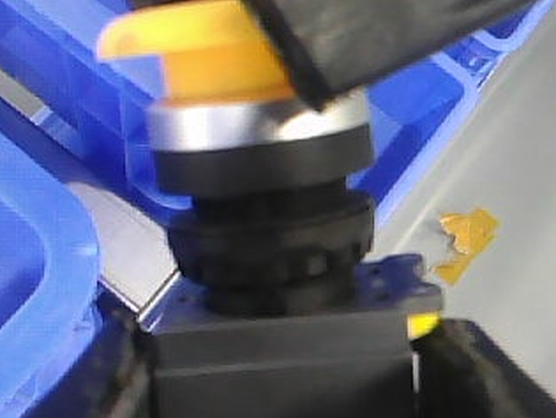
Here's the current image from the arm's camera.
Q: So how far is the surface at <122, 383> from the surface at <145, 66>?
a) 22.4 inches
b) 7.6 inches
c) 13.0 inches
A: b) 7.6 inches
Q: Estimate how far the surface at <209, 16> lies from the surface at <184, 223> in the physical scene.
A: 1.1 inches
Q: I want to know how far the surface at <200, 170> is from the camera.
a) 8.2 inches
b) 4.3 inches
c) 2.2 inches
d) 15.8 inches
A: b) 4.3 inches
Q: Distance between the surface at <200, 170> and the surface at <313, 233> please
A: 0.6 inches
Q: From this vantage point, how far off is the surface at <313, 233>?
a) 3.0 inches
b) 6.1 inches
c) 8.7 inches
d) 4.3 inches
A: d) 4.3 inches
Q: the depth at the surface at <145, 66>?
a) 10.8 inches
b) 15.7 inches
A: a) 10.8 inches
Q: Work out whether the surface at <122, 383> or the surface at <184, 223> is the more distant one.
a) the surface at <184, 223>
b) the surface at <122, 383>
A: a) the surface at <184, 223>
